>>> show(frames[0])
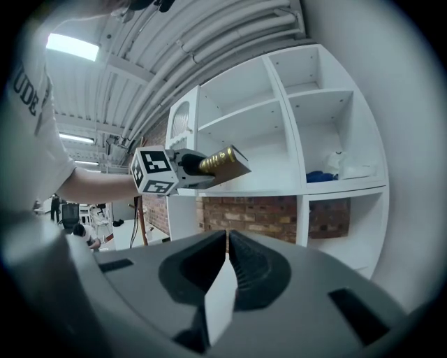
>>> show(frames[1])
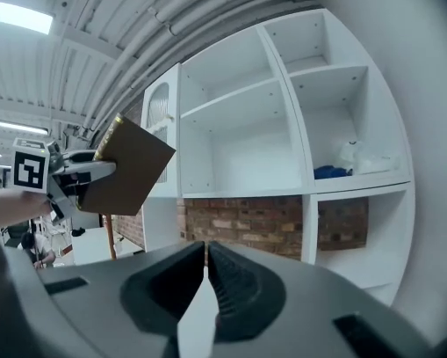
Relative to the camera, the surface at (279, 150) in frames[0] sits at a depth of 50.8 cm.
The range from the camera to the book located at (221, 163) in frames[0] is 26.2 cm.
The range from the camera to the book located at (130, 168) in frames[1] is 24.4 cm.
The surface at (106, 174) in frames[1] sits 19.0 cm from the camera.
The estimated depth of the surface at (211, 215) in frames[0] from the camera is 80.7 cm.
